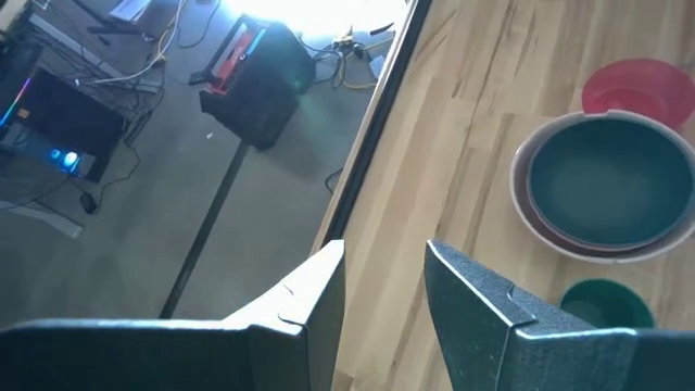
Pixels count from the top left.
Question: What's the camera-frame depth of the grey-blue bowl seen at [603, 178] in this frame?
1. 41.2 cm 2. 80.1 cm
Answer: 1

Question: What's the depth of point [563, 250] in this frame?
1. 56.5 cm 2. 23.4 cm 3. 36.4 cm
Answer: 3

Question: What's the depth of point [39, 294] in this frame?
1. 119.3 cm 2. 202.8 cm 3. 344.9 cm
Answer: 2

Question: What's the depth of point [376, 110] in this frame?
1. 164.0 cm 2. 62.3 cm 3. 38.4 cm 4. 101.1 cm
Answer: 2

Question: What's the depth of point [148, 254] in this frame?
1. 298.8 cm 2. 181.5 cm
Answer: 2

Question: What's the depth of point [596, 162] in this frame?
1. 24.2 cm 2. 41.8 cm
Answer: 2

